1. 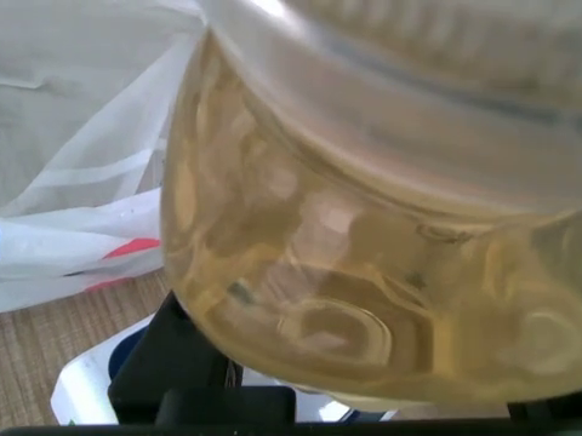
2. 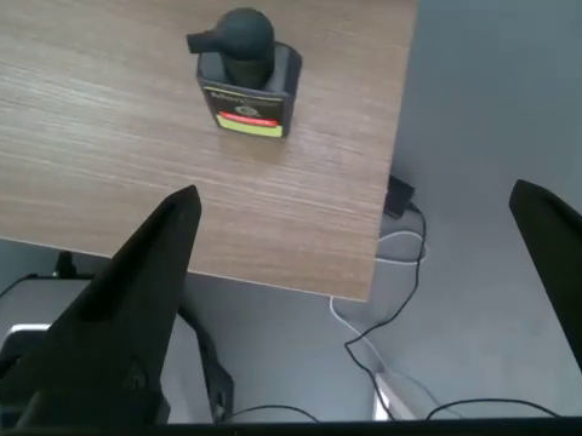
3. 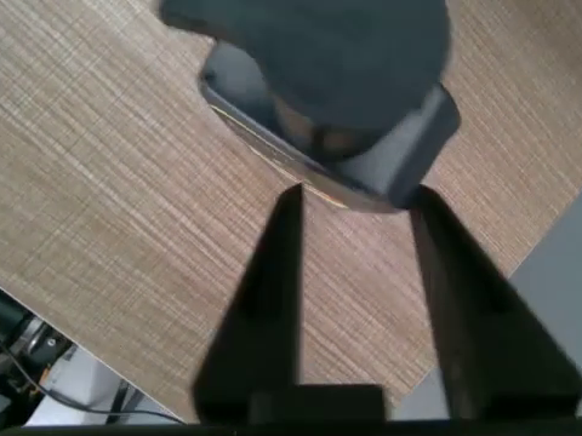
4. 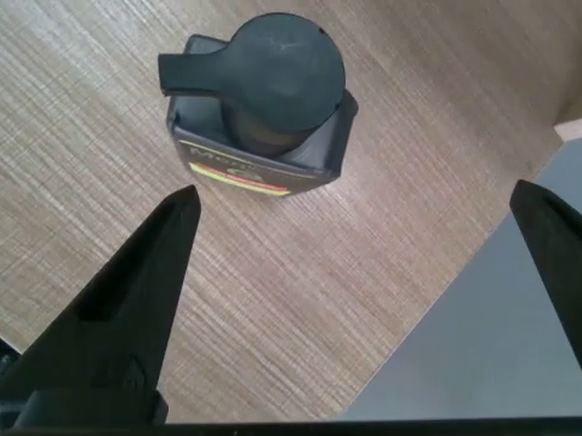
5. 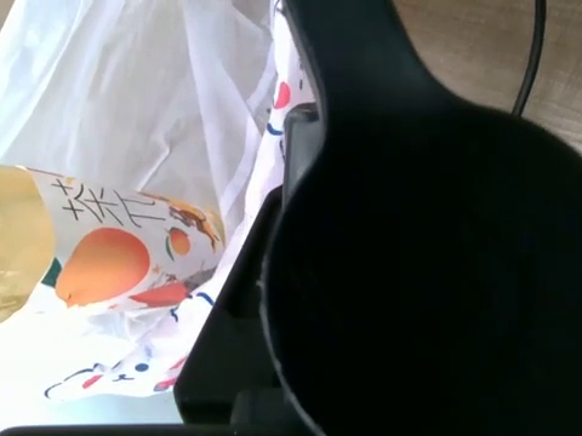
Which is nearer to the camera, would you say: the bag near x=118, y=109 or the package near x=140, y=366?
the package
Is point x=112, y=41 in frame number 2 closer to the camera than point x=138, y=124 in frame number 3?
no
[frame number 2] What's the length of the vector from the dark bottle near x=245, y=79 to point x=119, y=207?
162 mm
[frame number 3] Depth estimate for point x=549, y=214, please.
209 mm
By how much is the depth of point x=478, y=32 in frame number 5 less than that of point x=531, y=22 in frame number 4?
63 mm
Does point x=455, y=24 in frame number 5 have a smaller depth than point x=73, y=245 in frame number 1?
no
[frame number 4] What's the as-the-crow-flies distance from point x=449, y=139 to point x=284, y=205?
117 mm
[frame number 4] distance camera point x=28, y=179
204 mm
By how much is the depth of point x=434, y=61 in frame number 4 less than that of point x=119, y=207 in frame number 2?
78 mm
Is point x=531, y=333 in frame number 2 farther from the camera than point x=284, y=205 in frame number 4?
yes
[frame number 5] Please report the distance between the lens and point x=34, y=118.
266 mm
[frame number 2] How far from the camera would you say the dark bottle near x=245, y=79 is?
235 mm
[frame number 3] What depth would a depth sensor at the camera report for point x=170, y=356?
192 mm
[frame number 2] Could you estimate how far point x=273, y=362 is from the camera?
1044 mm
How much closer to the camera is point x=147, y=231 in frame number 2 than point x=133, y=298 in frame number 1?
114 mm
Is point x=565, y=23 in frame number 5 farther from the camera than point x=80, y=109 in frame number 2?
no
